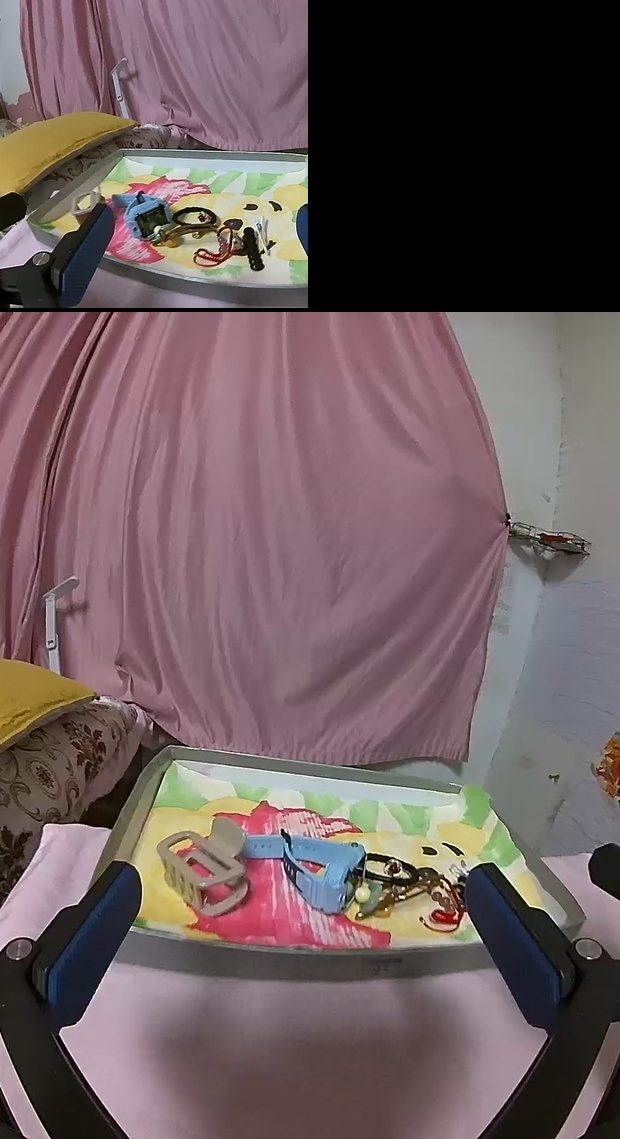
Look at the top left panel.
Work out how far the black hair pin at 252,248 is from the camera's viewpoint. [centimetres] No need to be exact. 22 cm
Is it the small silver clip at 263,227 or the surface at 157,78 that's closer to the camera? the small silver clip at 263,227
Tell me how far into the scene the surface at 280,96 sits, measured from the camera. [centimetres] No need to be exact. 110 cm
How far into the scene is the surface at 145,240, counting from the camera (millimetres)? 275 mm
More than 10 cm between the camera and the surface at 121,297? yes
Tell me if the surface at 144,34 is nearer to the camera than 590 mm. no
